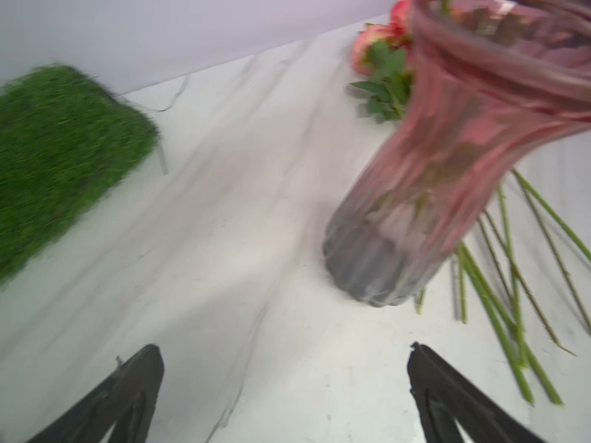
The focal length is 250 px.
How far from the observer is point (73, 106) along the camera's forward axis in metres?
0.288

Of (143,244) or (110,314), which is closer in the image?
(110,314)

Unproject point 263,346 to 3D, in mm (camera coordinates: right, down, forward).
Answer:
(-29, 106, 226)

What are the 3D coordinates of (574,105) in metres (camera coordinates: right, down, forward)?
(0.083, -0.033, 0.075)

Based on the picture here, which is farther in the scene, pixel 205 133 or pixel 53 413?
pixel 205 133

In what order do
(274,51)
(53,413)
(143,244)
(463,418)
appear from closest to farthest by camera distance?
(463,418), (53,413), (143,244), (274,51)

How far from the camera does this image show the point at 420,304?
0.253m

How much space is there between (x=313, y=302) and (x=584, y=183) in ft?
1.418

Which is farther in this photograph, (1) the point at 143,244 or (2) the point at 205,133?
(2) the point at 205,133

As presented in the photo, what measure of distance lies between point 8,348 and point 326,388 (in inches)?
10.83

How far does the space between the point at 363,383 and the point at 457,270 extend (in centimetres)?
15.6

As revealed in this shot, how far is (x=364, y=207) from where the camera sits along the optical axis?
181mm

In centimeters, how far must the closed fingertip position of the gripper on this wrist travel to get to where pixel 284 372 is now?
14.1

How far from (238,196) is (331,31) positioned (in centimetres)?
47.9

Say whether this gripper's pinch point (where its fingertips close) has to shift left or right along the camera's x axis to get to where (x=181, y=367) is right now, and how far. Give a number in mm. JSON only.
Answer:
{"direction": "left", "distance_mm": 97}

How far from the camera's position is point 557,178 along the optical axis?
1.193 ft

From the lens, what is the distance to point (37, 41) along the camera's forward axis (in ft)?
1.071

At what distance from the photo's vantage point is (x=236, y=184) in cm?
31.7

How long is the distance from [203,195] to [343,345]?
221 mm

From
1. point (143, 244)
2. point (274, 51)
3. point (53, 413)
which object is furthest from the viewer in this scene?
point (274, 51)

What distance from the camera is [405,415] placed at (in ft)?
0.681

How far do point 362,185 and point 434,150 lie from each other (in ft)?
0.205

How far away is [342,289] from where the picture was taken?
25.4 cm

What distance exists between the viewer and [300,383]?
0.214m

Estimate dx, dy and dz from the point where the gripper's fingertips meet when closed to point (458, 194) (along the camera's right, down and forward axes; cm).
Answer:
(8.9, -6.3, 3.9)

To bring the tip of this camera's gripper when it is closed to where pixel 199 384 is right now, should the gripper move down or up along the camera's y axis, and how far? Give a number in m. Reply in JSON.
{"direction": "down", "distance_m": 0.078}

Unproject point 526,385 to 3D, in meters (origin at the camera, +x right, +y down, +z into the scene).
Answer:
(0.204, 0.135, 0.223)
